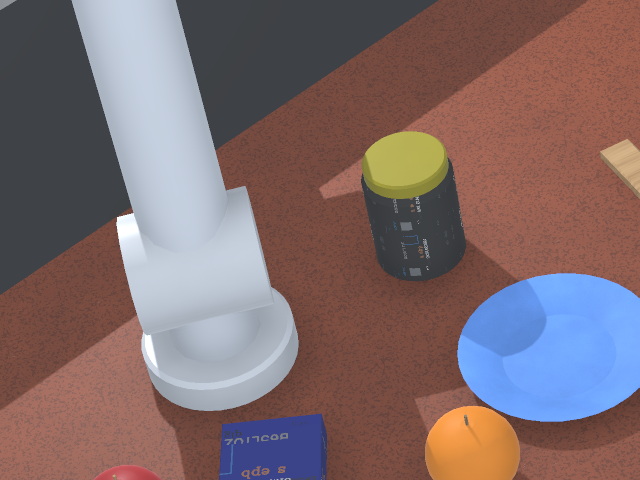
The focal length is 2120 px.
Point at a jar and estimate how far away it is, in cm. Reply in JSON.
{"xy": [413, 206], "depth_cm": 181.3}
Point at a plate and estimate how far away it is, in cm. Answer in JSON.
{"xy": [553, 347], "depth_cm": 179.3}
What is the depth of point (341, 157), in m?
2.022
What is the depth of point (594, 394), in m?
1.741
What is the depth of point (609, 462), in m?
1.698
